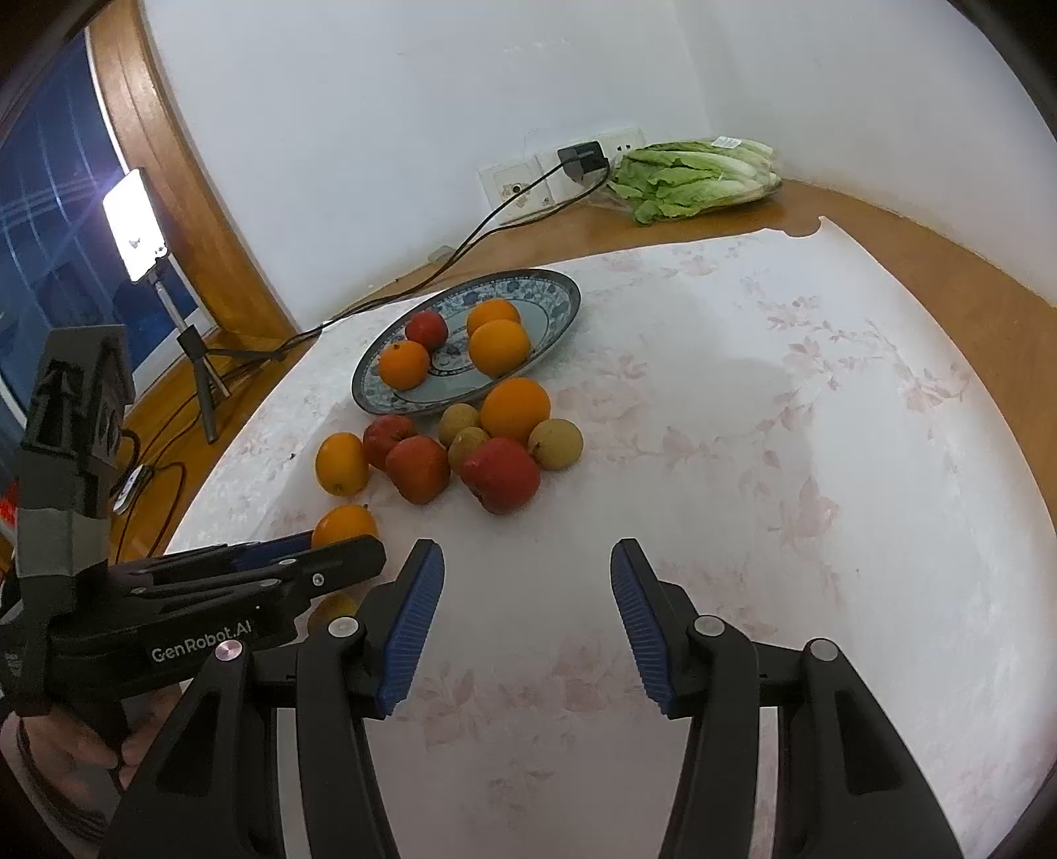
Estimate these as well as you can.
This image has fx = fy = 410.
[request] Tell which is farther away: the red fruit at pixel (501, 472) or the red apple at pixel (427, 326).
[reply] red apple
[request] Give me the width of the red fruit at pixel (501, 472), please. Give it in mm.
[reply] 27
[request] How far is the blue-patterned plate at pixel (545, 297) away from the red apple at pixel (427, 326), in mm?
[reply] 91
